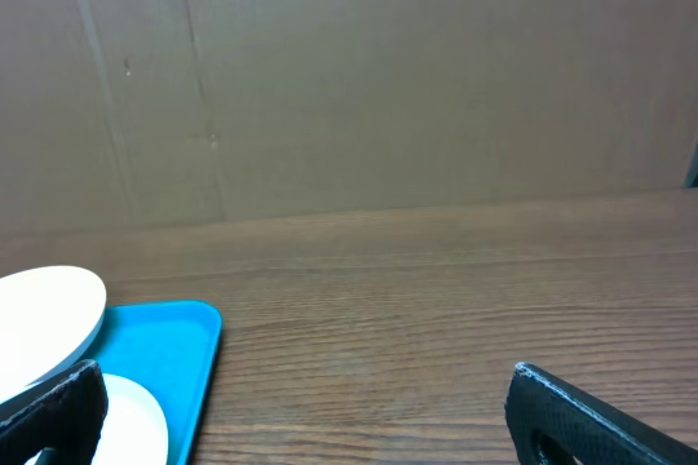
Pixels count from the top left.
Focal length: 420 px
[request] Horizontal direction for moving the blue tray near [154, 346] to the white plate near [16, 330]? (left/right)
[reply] left
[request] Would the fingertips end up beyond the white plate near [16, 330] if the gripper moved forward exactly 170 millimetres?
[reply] No.
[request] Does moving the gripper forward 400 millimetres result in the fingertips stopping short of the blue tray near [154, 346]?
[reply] No.
